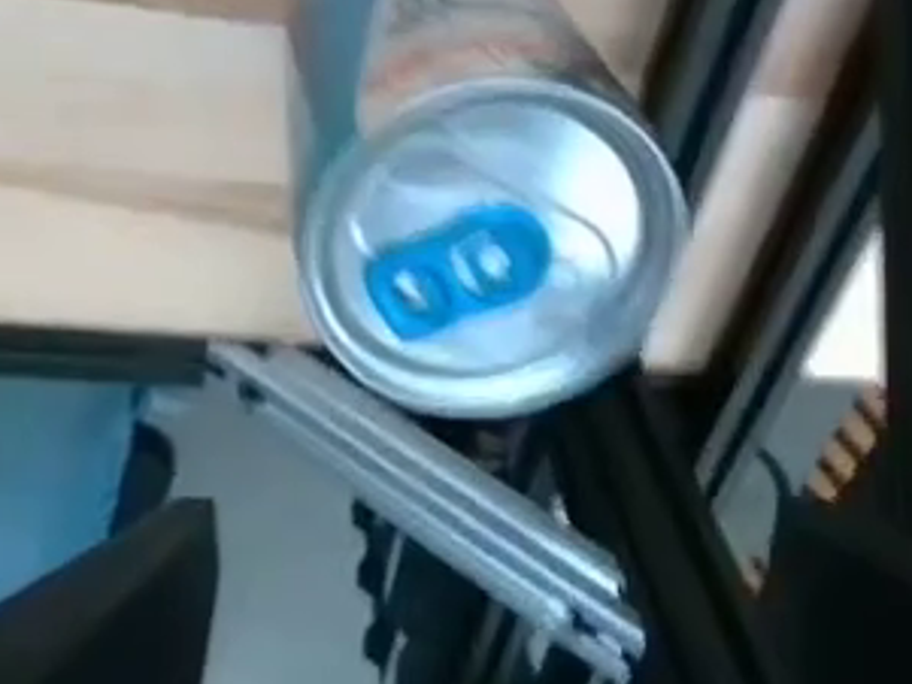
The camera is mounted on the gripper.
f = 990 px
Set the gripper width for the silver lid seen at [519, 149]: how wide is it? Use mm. 51 mm
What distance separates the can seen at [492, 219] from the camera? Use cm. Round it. 13 cm
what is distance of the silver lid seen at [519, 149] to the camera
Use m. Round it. 0.12 m
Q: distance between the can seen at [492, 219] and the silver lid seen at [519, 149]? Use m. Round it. 0.01 m
